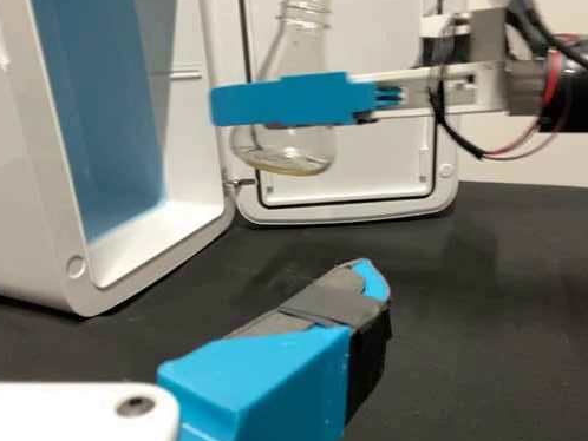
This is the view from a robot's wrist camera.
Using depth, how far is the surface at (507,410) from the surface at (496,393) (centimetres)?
1.7 cm.
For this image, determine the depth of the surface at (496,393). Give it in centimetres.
35.2 cm.
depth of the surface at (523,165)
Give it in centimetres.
73.0 cm.
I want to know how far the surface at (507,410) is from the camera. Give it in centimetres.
33.6 cm.
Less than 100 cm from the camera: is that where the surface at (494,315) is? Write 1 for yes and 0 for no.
1
